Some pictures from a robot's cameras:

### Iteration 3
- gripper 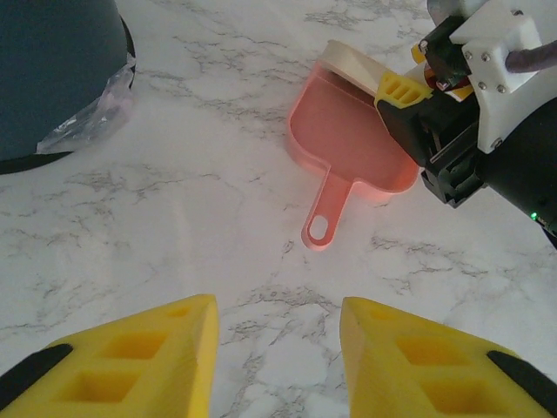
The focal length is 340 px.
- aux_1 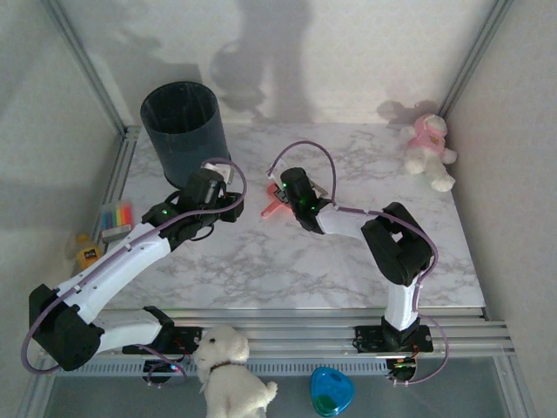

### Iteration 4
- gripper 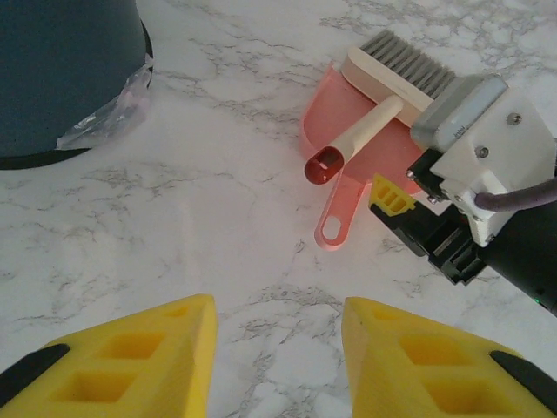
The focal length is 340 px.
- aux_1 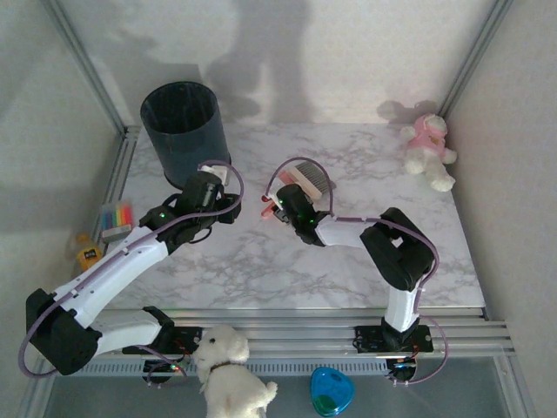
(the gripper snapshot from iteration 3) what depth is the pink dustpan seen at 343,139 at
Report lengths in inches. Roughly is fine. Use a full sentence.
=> The distance from the camera to the pink dustpan seen at 343,139 is 14 inches.
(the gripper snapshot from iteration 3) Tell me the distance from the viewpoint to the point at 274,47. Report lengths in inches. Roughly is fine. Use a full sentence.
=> The distance from the camera to the point at 274,47 is 15 inches.
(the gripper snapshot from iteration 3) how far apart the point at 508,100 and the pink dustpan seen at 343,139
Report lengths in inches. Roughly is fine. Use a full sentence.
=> The 3D distance between the point at 508,100 and the pink dustpan seen at 343,139 comes to 8 inches.
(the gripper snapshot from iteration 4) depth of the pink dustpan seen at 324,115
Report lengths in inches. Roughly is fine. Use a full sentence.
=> The pink dustpan seen at 324,115 lies at roughly 14 inches from the camera.
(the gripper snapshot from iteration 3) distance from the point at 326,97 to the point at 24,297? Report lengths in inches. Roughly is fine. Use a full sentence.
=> The vector from the point at 326,97 to the point at 24,297 has a length of 13 inches.
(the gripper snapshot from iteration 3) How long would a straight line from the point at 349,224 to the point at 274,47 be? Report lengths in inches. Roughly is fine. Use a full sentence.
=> In the real scene, the point at 349,224 and the point at 274,47 are separated by 8 inches, point to point.
